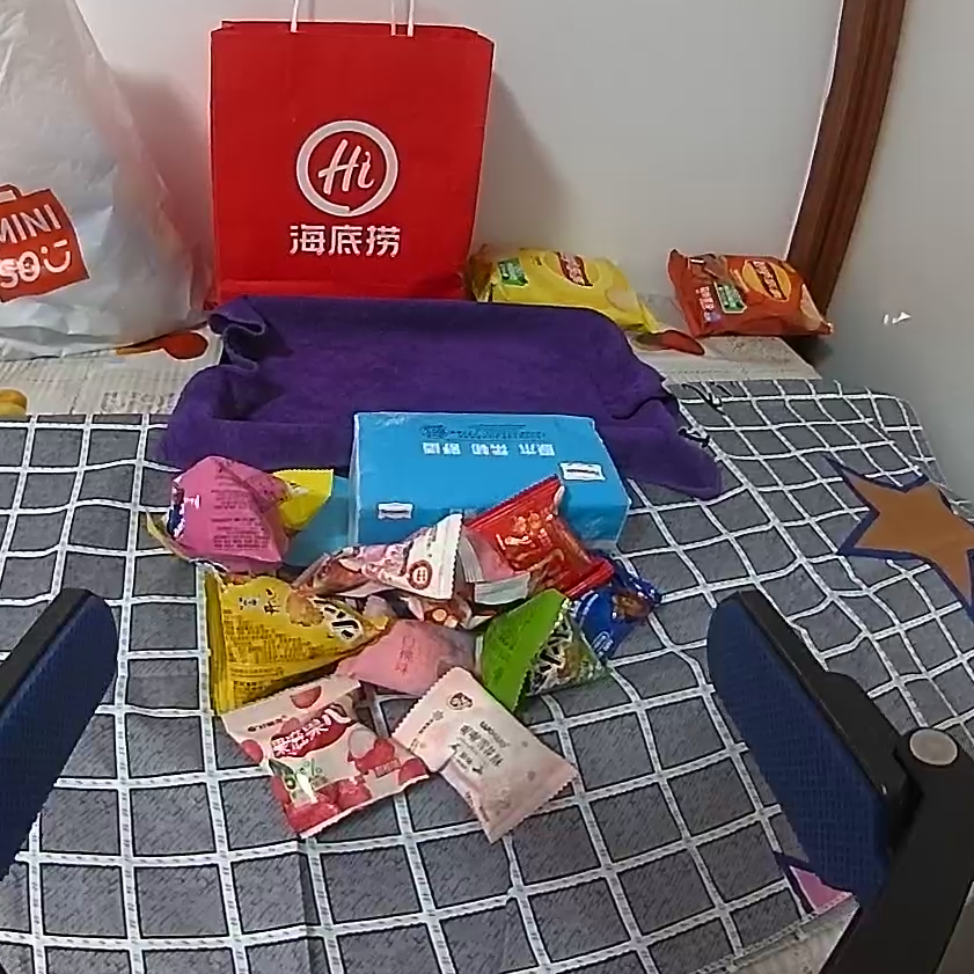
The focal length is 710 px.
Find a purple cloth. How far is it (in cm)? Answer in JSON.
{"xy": [294, 374], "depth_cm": 57.4}
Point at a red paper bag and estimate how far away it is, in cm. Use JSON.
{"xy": [345, 129], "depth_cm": 55.6}
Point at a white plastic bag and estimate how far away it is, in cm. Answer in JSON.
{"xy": [43, 243], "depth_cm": 51.9}
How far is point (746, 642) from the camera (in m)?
0.09
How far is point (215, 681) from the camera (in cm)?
31.0
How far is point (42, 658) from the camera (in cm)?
8.2
